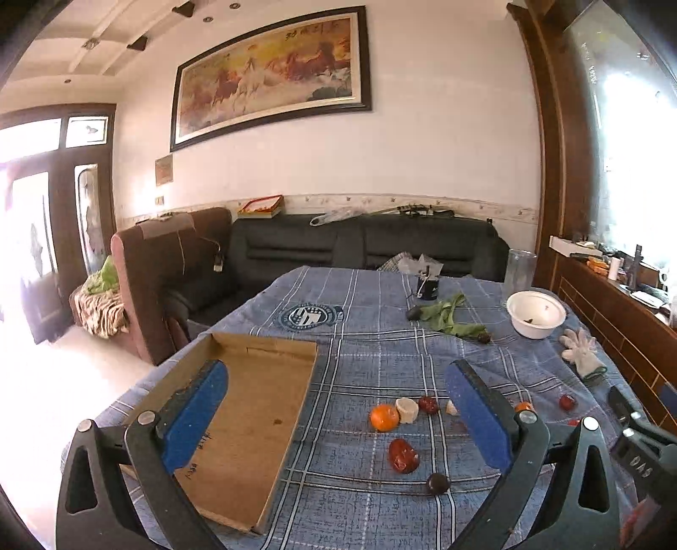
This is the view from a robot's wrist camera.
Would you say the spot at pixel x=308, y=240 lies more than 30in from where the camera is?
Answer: Yes
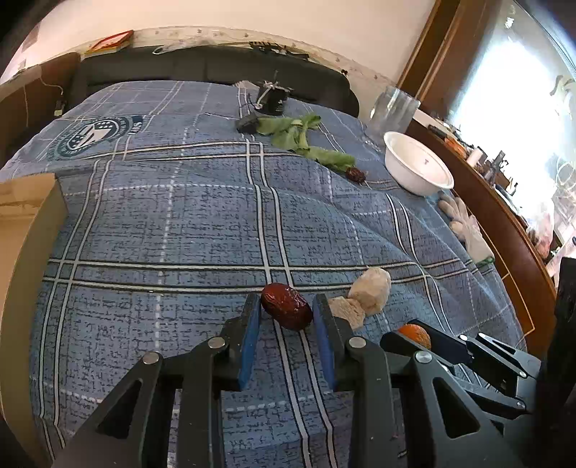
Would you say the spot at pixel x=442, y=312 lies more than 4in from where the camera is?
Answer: Yes
